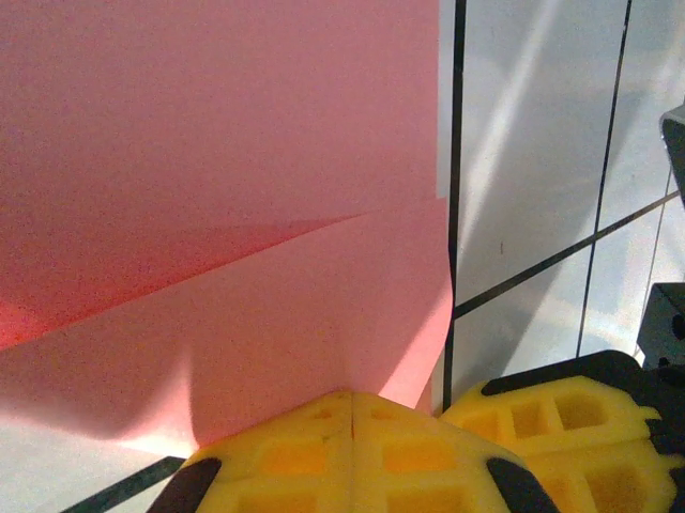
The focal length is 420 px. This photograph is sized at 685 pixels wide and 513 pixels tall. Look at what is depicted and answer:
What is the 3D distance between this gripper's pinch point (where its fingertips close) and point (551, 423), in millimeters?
49

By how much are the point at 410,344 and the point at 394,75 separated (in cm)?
6.0

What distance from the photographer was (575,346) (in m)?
0.188

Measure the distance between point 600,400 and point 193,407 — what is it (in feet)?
0.298

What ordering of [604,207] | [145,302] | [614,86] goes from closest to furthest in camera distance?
[145,302] → [614,86] → [604,207]

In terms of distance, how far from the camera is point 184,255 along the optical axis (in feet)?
0.205

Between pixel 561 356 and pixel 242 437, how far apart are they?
6.13 inches

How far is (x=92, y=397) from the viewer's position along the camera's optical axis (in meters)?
0.058

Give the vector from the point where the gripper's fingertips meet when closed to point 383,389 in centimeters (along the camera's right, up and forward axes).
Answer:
(0.9, 0.4, 0.5)

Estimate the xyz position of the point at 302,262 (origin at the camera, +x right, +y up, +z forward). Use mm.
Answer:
(-7, -1, 77)

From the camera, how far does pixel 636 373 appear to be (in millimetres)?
102

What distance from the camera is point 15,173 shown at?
0.048 meters

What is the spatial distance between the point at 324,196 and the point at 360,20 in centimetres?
3.2

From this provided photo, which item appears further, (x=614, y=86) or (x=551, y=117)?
(x=614, y=86)

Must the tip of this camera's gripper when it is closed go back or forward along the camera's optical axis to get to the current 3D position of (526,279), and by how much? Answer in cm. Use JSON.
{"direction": "forward", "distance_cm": 4.7}

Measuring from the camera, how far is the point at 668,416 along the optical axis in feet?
0.297

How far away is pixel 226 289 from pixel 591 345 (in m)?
0.198

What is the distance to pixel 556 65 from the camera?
12.3 centimetres

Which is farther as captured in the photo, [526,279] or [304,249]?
[526,279]

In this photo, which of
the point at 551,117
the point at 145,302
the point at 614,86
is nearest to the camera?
the point at 145,302

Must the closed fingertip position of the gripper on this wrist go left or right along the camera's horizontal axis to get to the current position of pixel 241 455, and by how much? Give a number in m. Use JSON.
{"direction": "left", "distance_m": 0.017}

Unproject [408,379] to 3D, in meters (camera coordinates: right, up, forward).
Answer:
(0.017, -0.030, 0.105)

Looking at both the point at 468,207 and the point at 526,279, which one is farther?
the point at 526,279

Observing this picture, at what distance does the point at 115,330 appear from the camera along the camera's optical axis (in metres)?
0.058

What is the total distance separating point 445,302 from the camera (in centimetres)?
10.8

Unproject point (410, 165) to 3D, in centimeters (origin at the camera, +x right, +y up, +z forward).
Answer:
(1.5, 2.0, 9.1)

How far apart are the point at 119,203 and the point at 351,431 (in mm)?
51
